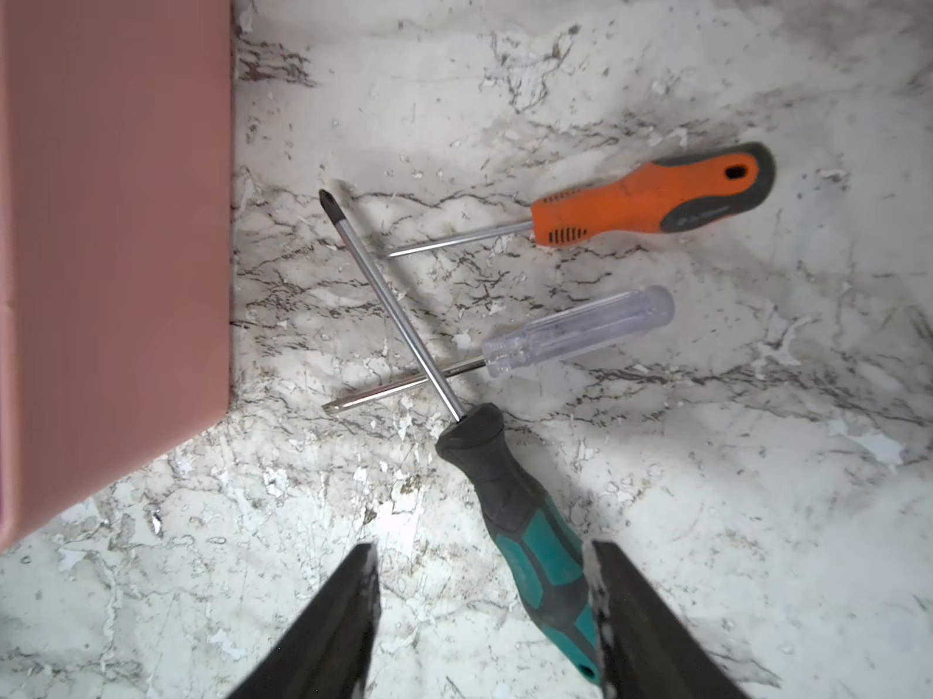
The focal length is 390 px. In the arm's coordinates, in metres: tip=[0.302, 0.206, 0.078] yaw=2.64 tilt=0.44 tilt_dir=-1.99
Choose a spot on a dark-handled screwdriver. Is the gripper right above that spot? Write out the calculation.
Dark-handled screwdriver: pixel (536, 542)
Spot straight below the gripper: (481, 491)
Gap right in the picture ≈ 0.021 m
Gap up in the picture ≈ -0.015 m
Picture right, in the arm's axes = (cos(yaw), sin(yaw)) = (cos(2.64), sin(2.64)) = (-0.877, 0.481)
Picture up, in the arm's axes = (-sin(yaw), cos(yaw)) = (-0.481, -0.877)
Move = gap right * picture right + gap up * picture up = 0.021 * (-0.877, 0.481) + (-0.015) * (-0.481, -0.877) = (-0.011, 0.023) m
Target = tip + move = (0.302, 0.206) + (-0.011, 0.023) = (0.291, 0.229) m
Length of the move = sqrt((-0.011)^2 + 0.023^2) = 0.025 m
Lined up (within 0.02 m)? 0.025 >= 0.02, so no
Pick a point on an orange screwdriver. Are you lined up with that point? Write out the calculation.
Orange screwdriver: pixel (680, 193)
Spot straight below the gripper: (481, 491)
Gap right in the picture ≈ 0.068 m
Gap up in the picture ≈ 0.099 m
Picture right, in the arm's axes = (cos(yaw), sin(yaw)) = (cos(2.64), sin(2.64)) = (-0.877, 0.481)
Picture up, in the arm's axes = (-sin(yaw), cos(yaw)) = (-0.481, -0.877)
Move = gap right * picture right + gap up * picture up = 0.068 * (-0.877, 0.481) + 0.099 * (-0.481, -0.877) = (-0.107, -0.054) m
Target = tip + move = (0.302, 0.206) + (-0.107, -0.054) = (0.195, 0.152) m
Length of the move = sqrt((-0.107)^2 + (-0.054)^2) = 0.120 m
Lined up (within 0.02 m)? 0.120 >= 0.02, so no
